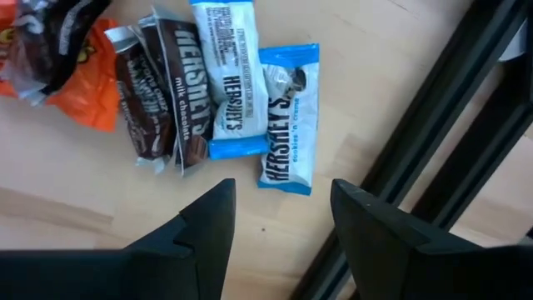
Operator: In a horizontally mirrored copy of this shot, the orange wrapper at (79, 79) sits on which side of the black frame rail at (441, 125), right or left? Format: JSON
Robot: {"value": "right"}
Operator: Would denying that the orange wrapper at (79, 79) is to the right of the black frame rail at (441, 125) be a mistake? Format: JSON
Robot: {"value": "no"}
